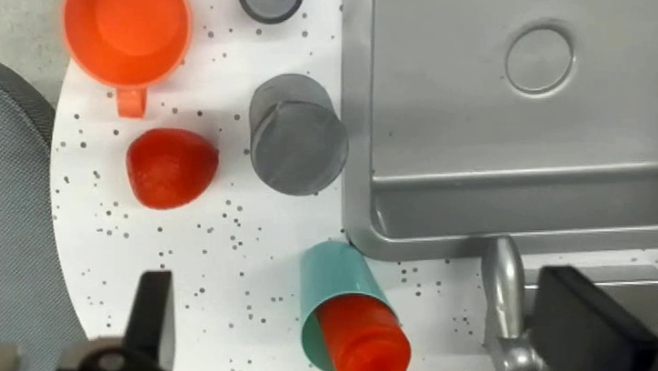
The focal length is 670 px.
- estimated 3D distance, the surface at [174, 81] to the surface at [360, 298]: 14.5 centimeters
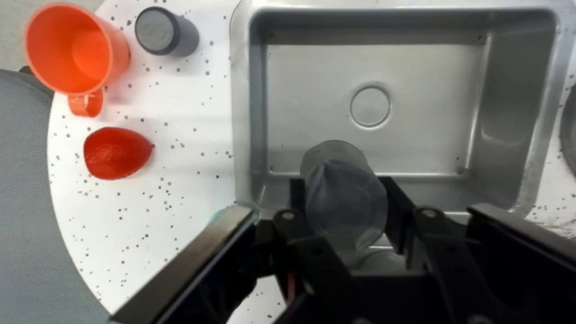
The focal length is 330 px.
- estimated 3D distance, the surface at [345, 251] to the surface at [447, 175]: 21.4 centimeters
